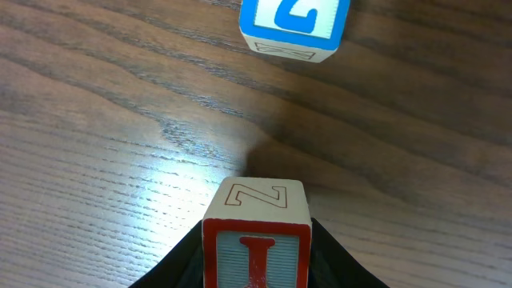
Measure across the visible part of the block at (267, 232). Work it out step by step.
True size ≈ 3.0 cm
Endpoints: (202, 232), (311, 232)
Size in pixels = 311 − 202 = 109 px
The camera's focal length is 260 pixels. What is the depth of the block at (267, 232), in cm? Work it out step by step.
Distance from the camera = focal length × true size ÷ size in pixels = 260 × 3.0 ÷ 109 = 7.2 cm
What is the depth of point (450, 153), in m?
0.10
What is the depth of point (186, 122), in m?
0.11
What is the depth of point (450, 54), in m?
0.10
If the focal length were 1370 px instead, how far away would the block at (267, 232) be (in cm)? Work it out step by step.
Distance from the camera = focal length × true size ÷ size in pixels = 1370 × 3.0 ÷ 109 = 37.7 cm
